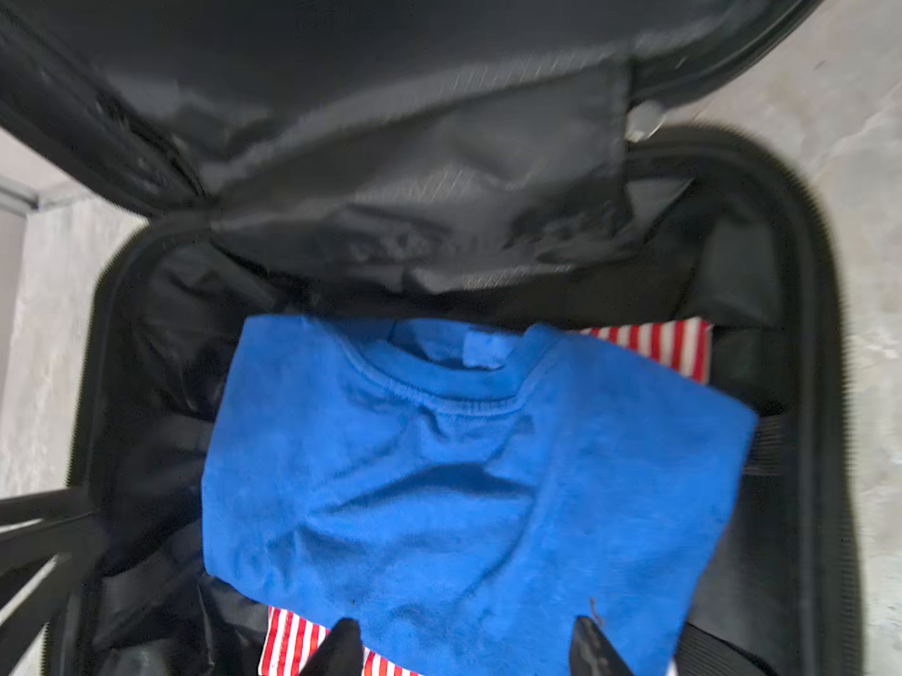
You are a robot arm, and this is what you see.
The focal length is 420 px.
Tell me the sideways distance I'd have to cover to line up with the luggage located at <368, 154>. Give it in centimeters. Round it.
4 centimeters to the left

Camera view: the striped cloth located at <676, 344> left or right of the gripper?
Right

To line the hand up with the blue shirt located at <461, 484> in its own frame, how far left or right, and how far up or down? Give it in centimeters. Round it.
1 centimeter to the right and 4 centimeters down

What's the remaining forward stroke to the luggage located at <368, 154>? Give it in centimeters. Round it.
18 centimeters

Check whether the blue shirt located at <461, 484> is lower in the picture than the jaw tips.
No

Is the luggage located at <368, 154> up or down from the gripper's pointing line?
Up

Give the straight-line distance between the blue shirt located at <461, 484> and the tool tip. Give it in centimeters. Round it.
12 centimeters

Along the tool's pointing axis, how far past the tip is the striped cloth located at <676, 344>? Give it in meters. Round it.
0.12 meters

